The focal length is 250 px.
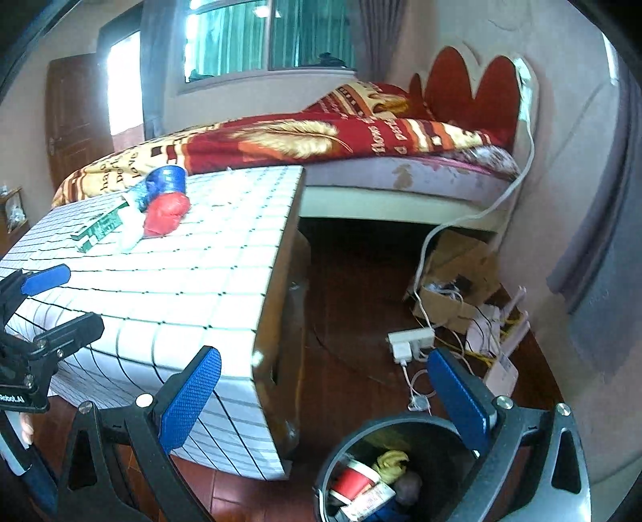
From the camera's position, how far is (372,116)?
1110 mm

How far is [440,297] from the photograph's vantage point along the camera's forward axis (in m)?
0.68

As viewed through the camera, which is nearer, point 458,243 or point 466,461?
point 466,461

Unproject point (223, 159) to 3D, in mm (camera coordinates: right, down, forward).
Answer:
(-266, -313, 563)

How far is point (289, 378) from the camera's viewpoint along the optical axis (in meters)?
0.50

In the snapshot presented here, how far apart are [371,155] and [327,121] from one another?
0.553 feet

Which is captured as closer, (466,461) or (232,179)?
(466,461)

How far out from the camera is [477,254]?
79.1 cm

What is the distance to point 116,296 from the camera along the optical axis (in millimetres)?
192

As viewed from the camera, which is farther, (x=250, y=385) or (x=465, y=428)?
(x=250, y=385)

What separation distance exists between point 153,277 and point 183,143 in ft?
1.88

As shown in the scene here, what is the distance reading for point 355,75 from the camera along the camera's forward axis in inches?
59.08

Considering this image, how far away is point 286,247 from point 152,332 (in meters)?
0.17

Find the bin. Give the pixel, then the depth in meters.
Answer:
[341, 454], 0.258 meters

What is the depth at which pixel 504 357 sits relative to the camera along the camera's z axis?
558mm

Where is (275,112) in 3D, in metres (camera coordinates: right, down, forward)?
(-0.396, -1.343, 1.664)

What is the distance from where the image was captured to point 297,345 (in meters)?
0.57

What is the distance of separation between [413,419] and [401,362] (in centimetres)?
32.0
